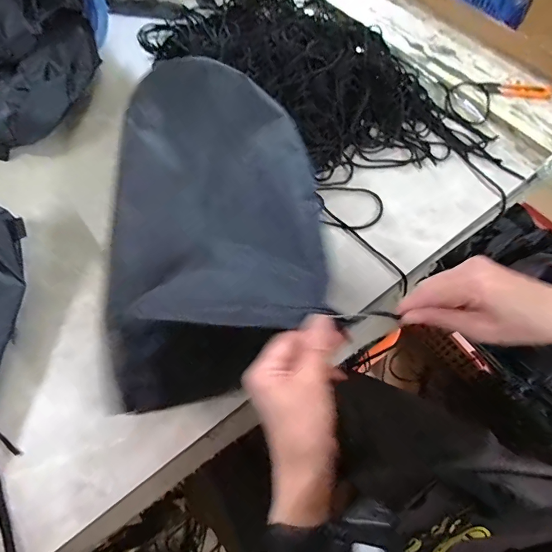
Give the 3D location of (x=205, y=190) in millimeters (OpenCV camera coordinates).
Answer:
(-83, -101, 463)

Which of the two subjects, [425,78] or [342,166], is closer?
[342,166]

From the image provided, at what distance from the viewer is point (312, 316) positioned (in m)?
0.33

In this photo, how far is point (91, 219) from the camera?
512 mm

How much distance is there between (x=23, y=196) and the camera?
0.53 meters

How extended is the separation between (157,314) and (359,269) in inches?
9.66

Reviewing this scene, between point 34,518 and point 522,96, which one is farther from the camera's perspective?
point 522,96

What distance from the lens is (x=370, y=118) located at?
1.785 ft

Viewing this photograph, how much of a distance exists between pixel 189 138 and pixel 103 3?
1.040ft

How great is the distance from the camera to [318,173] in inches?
20.74

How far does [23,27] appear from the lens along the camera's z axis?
53.6 centimetres

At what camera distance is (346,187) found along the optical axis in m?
0.52

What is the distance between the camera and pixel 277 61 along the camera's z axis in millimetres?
538

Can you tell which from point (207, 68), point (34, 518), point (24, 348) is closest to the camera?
point (34, 518)

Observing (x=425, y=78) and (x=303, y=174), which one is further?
(x=425, y=78)

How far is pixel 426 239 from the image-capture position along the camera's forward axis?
1.574 feet

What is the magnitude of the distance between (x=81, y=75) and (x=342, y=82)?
0.38m

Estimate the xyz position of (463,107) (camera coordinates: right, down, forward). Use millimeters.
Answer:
(268, -241, 556)

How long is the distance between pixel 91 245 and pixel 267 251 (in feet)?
0.81

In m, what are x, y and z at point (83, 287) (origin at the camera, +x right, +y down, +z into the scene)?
(-0.231, 0.013, 0.468)

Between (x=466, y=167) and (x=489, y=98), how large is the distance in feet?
0.40

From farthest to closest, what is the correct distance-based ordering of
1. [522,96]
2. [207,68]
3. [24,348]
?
[522,96]
[207,68]
[24,348]

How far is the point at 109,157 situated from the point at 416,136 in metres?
0.43
